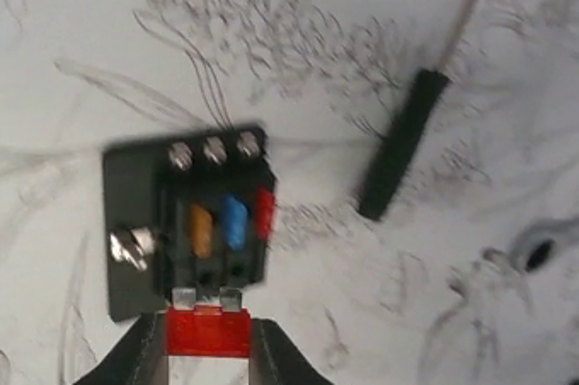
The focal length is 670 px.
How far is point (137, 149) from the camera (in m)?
0.256
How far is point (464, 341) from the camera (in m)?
0.459
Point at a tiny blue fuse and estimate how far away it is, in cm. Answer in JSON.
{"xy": [234, 220], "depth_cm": 26.3}
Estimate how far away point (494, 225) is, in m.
0.400
